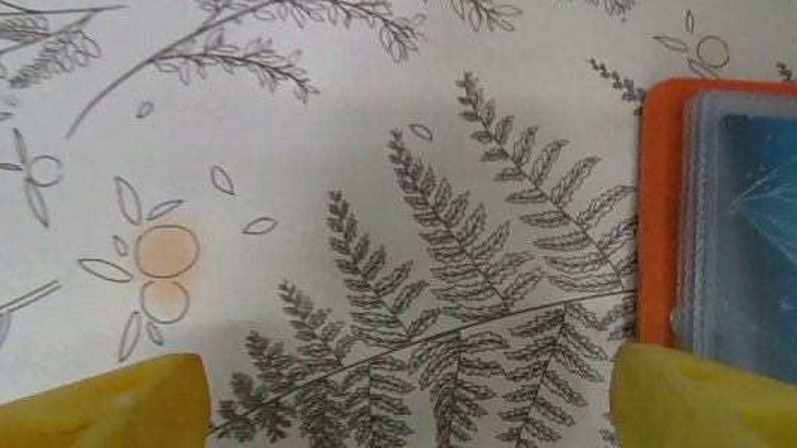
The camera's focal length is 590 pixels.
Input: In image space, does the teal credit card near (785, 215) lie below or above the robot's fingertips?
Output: above
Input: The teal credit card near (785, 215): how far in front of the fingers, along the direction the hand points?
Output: 0.03 m
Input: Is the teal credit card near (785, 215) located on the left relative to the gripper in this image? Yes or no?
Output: no
